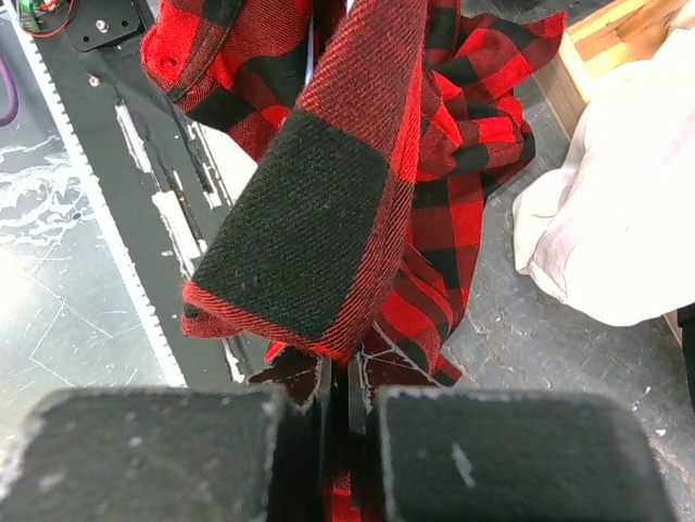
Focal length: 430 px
Prompt: What's the camera's distance to the spot at column 125, row 314?
Response: Its depth is about 41.8 centimetres.

Prompt: Can you tell how far the shirt located at column 315, row 218 is from the camera?
Response: It's about 8.6 centimetres away.

Prompt: Tell me the distance from the viewpoint to the spot at column 299, row 206.
Response: Maybe 8.4 centimetres.

Prompt: Is the spot at column 572, row 258 more remote from the camera than the spot at column 225, row 360?
Response: no

